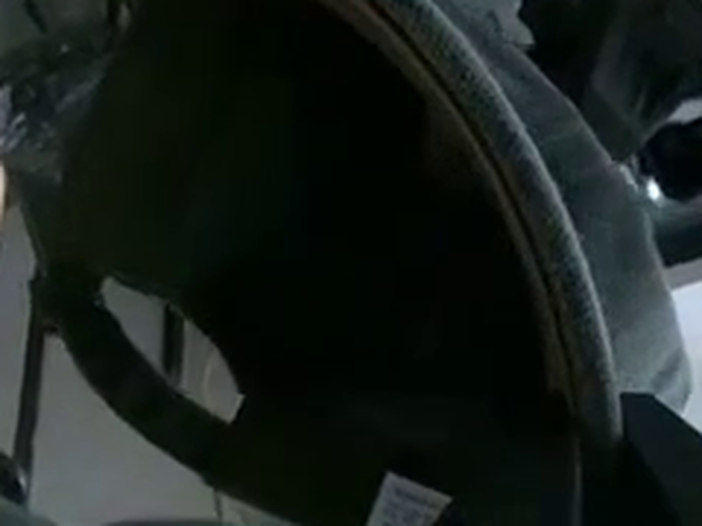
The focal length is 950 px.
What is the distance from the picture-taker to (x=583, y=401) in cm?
9.2

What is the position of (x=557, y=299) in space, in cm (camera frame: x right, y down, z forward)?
(2.1, 0.4, 9.3)

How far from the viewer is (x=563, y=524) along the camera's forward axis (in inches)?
2.75

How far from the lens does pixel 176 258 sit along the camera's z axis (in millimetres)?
145

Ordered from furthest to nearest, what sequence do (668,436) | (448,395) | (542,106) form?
1. (448,395)
2. (542,106)
3. (668,436)

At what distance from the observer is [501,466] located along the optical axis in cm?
8.3

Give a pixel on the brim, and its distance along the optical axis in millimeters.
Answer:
(568,290), 93 millimeters

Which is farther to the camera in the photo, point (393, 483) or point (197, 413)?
point (197, 413)

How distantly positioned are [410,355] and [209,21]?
0.06 m

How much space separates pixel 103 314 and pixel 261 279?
0.04 m

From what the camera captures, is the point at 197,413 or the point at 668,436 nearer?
the point at 668,436

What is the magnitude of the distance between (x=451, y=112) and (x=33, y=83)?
2.11 meters

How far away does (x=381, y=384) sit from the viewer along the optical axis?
13.9cm

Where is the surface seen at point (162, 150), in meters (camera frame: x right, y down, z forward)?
(-0.027, -0.016, 0.144)

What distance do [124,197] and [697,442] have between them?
0.311ft

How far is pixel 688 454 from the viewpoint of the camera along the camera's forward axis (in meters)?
0.08

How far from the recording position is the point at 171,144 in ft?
0.47

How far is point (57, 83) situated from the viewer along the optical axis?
2.14m
